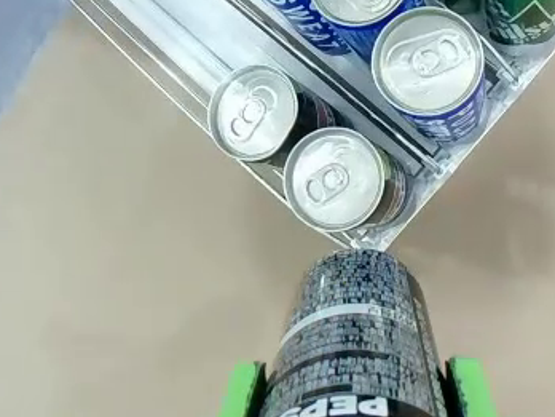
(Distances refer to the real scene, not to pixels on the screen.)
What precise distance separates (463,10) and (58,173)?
37.6 centimetres

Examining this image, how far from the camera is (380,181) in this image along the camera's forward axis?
0.28 metres

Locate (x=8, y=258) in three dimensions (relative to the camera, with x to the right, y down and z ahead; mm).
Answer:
(-272, 49, 535)

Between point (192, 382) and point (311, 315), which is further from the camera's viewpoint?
point (192, 382)

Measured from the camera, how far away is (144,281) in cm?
47.1

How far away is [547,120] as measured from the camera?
35.7cm

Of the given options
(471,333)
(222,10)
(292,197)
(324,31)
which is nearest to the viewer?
(292,197)

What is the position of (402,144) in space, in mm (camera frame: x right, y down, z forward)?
(86, -45, 390)

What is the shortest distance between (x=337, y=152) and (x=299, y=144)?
0.065 ft

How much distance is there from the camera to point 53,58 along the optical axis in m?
0.52

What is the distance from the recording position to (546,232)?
0.36m

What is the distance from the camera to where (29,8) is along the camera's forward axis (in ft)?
5.64

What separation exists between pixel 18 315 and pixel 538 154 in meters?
0.49

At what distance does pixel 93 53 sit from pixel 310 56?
212 mm

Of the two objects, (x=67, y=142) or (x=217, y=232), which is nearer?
(x=217, y=232)

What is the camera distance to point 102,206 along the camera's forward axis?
1.599 ft

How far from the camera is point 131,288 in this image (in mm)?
476

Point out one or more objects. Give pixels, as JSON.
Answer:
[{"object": "dispenser", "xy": [547, 37]}]
